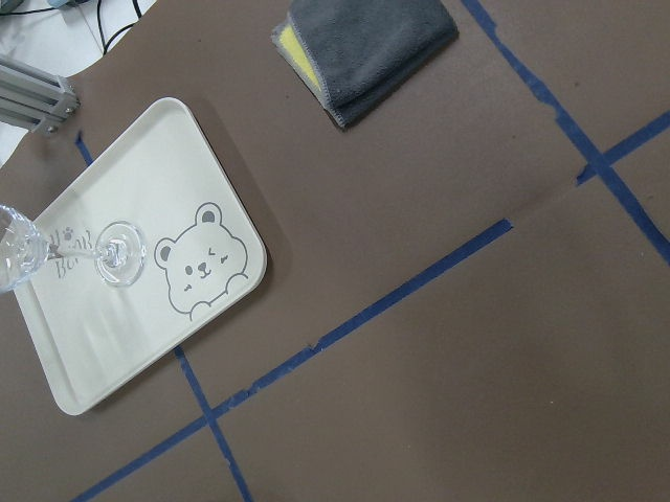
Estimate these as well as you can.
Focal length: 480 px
farther from camera (the point at x=582, y=450 vs the point at x=142, y=159): The point at x=142, y=159.
estimated depth of the point at x=31, y=281: 22.4 inches.
line length the point at x=180, y=208 to the point at x=142, y=159: 2.9 inches.
